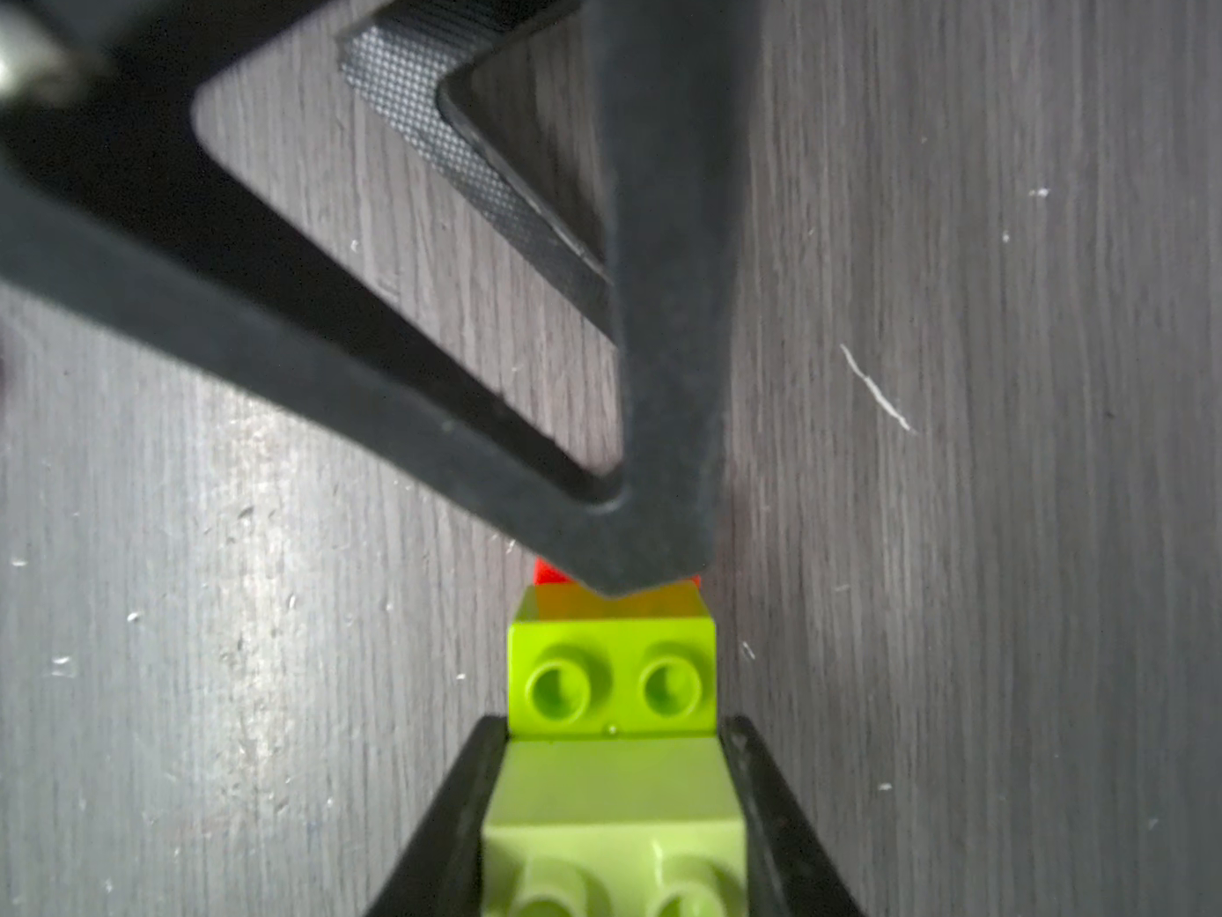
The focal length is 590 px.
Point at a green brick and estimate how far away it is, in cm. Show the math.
Pixel: (616, 834)
Edge pixels: (482, 834), (746, 834)
Span in pixels = 746 - 482 = 264 px
True span: about 3.2 cm
Depth = focal length * true span / span in pixels = 590 * 3.2 / 264 = 7.2 cm
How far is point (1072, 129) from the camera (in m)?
0.134
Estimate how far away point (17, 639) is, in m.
0.127
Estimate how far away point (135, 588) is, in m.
0.127
